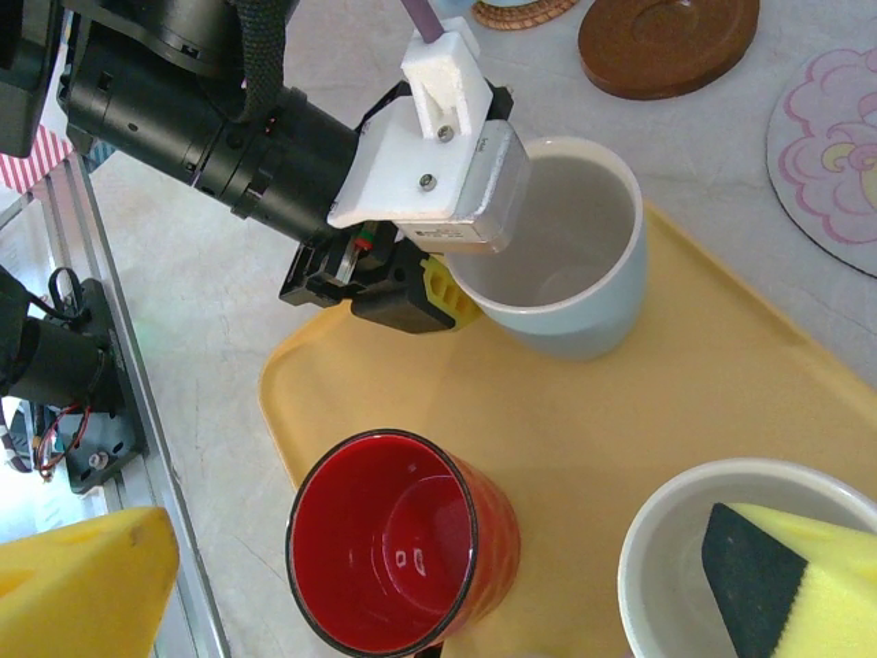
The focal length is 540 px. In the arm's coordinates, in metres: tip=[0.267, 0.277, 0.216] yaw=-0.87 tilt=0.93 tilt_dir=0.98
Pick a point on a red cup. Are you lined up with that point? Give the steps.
Red cup: at (398, 549)
Where the gripper would land if lowered vertically: (580, 556)
Error right in the image ~ -0.096 m
Error up in the image ~ 0.005 m
Image right, in the arm's axes = (cos(yaw), sin(yaw)) = (cos(-0.87), sin(-0.87)) = (0.645, -0.764)
Image up, in the arm's axes = (-sin(yaw), cos(yaw)) = (0.764, 0.645)
Move = error right * image right + error up * image up = -0.096 * (0.645, -0.764) + 0.005 * (0.764, 0.645) = (-0.058, 0.077) m
New position = tip + move = (0.267, 0.277) + (-0.058, 0.077) = (0.209, 0.354) m
Distance to move = sqrt((-0.058)**2 + 0.077**2) = 0.096 m
Lined up (within 0.02 m)? 0.096 >= 0.02, so no
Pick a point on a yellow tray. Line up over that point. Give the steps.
Yellow tray: at (644, 398)
Where the gripper would land if lowered vertically: (580, 556)
Error right in the image ~ 0.041 m
Error up in the image ~ 0.075 m
Image right, in the arm's axes = (cos(yaw), sin(yaw)) = (cos(-0.87), sin(-0.87)) = (0.645, -0.764)
Image up, in the arm's axes = (-sin(yaw), cos(yaw)) = (0.764, 0.645)
Move = error right * image right + error up * image up = 0.041 * (0.645, -0.764) + 0.075 * (0.764, 0.645) = (0.084, 0.017) m
New position = tip + move = (0.267, 0.277) + (0.084, 0.017) = (0.351, 0.294) m
Distance to move = sqrt(0.084**2 + 0.017**2) = 0.086 m
Lined up before the move (within 0.02 m)? 0.086 >= 0.02, so no
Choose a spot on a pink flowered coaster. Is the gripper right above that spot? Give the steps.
Pink flowered coaster: at (829, 144)
Where the gripper would land if lowered vertically: (580, 556)
Error right in the image ~ 0.157 m
Error up in the image ~ 0.202 m
Image right, in the arm's axes = (cos(yaw), sin(yaw)) = (cos(-0.87), sin(-0.87)) = (0.645, -0.764)
Image up, in the arm's axes = (-sin(yaw), cos(yaw)) = (0.764, 0.645)
Move = error right * image right + error up * image up = 0.157 * (0.645, -0.764) + 0.202 * (0.764, 0.645) = (0.256, 0.010) m
New position = tip + move = (0.267, 0.277) + (0.256, 0.010) = (0.523, 0.287) m
Distance to move = sqrt(0.256**2 + 0.010**2) = 0.256 m
Lined up (within 0.02 m)? 0.256 >= 0.02, so no
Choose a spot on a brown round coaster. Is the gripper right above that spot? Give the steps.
Brown round coaster: at (668, 41)
Where the gripper would land if lowered vertically: (580, 556)
Error right in the image ~ 0.093 m
Error up in the image ~ 0.305 m
Image right, in the arm's axes = (cos(yaw), sin(yaw)) = (cos(-0.87), sin(-0.87)) = (0.645, -0.764)
Image up, in the arm's axes = (-sin(yaw), cos(yaw)) = (0.764, 0.645)
Move = error right * image right + error up * image up = 0.093 * (0.645, -0.764) + 0.305 * (0.764, 0.645) = (0.293, 0.126) m
New position = tip + move = (0.267, 0.277) + (0.293, 0.126) = (0.560, 0.403) m
Distance to move = sqrt(0.293**2 + 0.126**2) = 0.319 m
Lined up (within 0.02 m)? 0.319 >= 0.02, so no
